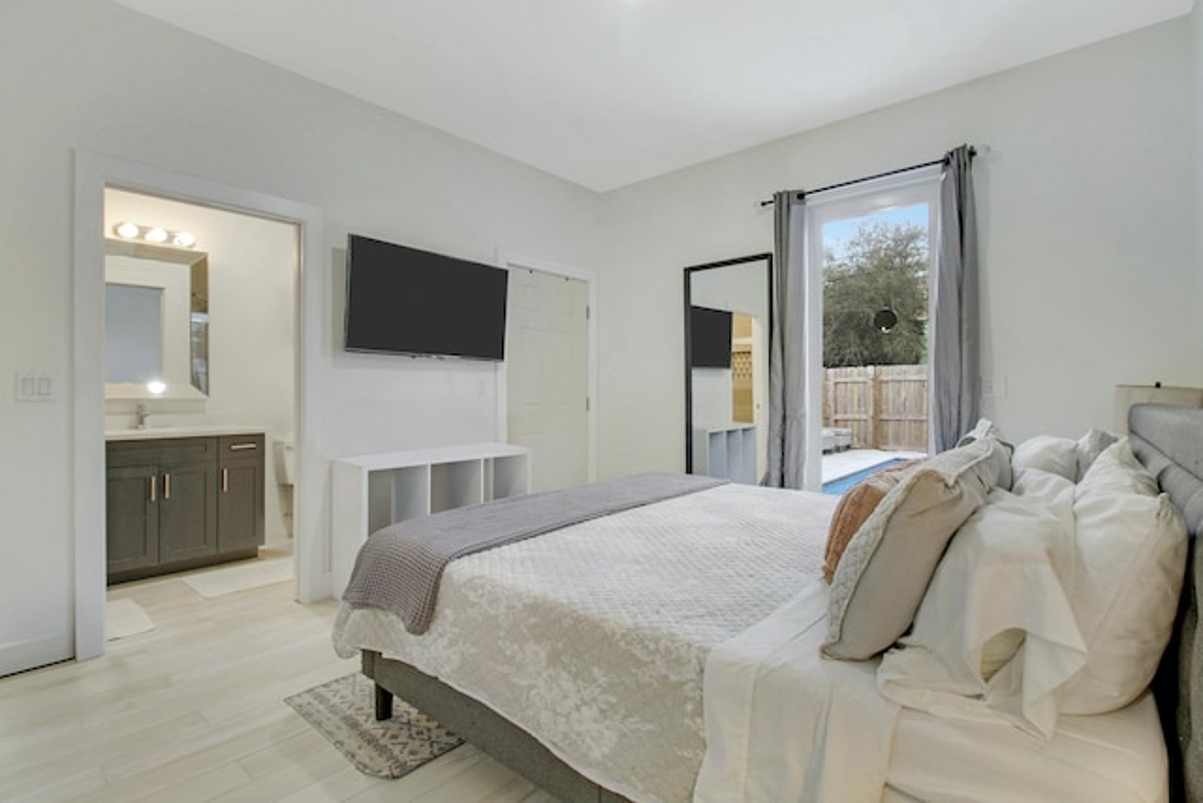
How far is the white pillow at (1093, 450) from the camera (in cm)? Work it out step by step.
Edges: (1117, 436), (1076, 480)
Real span ≈ 17.0 cm
Apparent span = √((1117 - 1076)² + (480 - 436)²) = 60 px
Focal length ≈ 580 px
Depth = focal length · real span / apparent span = 580 · 17.0 / 60 = 164.3 cm
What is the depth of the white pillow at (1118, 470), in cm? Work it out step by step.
Edges: (1078, 484), (1158, 484)
Real span ≈ 16.6 cm
Apparent span = 1158 - 1078 = 80 px
Depth = focal length · real span / apparent span = 580 · 16.6 / 80 = 120.3 cm
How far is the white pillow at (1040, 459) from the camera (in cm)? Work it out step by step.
Edges: (1011, 458), (1078, 458)
Real span ≈ 19.3 cm
Apparent span = 1078 - 1011 = 67 px
Depth = focal length · real span / apparent span = 580 · 19.3 / 67 = 167.1 cm
